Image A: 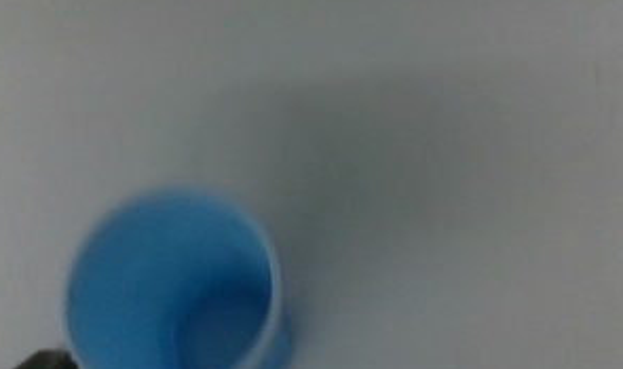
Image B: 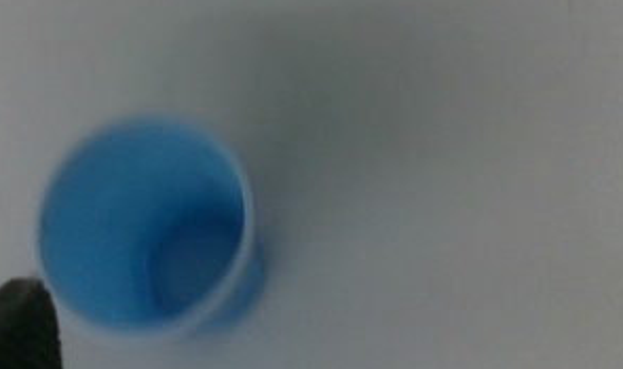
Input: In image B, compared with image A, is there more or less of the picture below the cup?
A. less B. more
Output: B
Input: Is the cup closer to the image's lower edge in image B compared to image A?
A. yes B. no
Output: B
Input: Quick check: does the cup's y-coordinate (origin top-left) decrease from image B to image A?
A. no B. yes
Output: A
